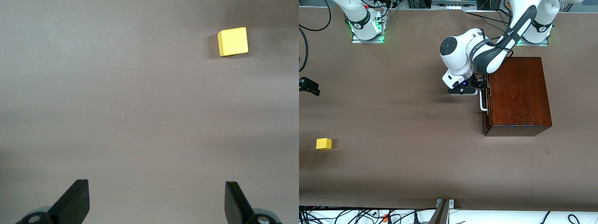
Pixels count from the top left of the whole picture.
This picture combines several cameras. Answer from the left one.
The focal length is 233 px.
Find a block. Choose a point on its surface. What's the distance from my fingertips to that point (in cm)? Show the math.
Where the fingertips would meet: at (159, 187), depth ≈ 16.4 cm
Block: at (232, 41), depth ≈ 46.0 cm
Forward = object depth − fingertip depth = 46.0 − 16.4 = 29.6 cm
Right of the fingertips ≈ 12.6 cm
Down from the fingertips ≈ -18.1 cm
Distance = √(forward² + right² + down²) = √(29.6² + 12.6² + (-18.1)²) = 36.9 cm
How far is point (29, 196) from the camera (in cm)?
57.9
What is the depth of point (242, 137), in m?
0.546
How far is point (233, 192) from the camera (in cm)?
13.0
